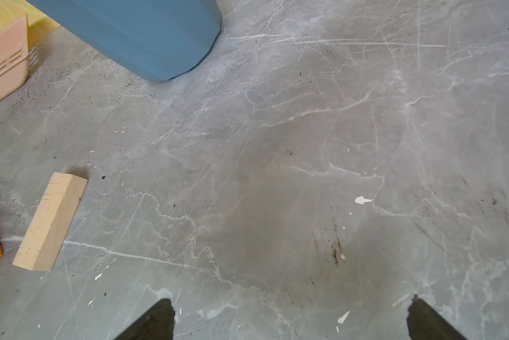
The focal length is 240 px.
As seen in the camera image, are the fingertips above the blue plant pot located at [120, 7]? no
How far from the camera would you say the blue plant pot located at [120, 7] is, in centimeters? 16.4 cm
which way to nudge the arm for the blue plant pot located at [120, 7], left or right left
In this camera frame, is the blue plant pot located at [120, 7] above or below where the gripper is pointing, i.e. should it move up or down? up
